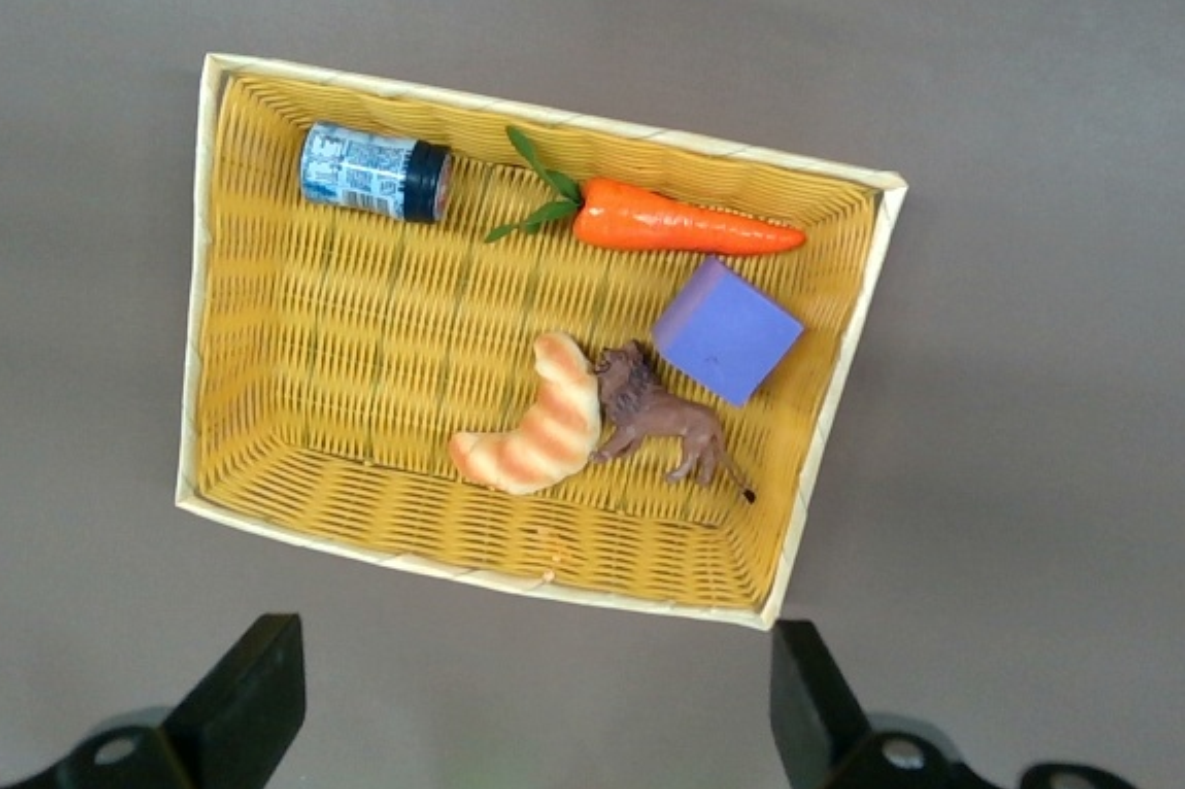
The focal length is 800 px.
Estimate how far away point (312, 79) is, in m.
0.428
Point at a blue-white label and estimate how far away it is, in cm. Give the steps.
Position in the image: (357, 169)
Edges: (302, 160), (404, 179)
Size in pixels = √((404 - 302)² + (179 - 160)²) = 104 px
Physical size ≈ 5.8 cm
Depth = focal length × physical size / size in pixels = 800 × 5.8 / 104 = 44.6 cm
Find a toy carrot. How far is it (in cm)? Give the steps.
Position in the image: (619, 215)
Edges: (560, 194), (803, 241)
Size in pixels = √((803 - 560)² + (241 - 194)²) = 248 px
Physical size ≈ 15.2 cm
Depth = focal length × physical size / size in pixels = 800 × 15.2 / 248 = 49.0 cm
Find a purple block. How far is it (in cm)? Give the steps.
Position in the image: (720, 332)
Edges: (691, 376), (757, 290)
Size in pixels = √((757 - 691)² + (376 - 290)²) = 108 px
Physical size ≈ 6.3 cm
Depth = focal length × physical size / size in pixels = 800 × 6.3 / 108 = 46.7 cm
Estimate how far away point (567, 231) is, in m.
0.505
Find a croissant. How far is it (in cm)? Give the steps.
Position in the image: (555, 437)
Edges: (489, 484), (590, 367)
Size in pixels = √((590 - 489)² + (484 - 367)²) = 155 px
Physical size ≈ 10.2 cm
Depth = focal length × physical size / size in pixels = 800 × 10.2 / 155 = 52.6 cm
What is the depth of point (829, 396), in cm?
46.7
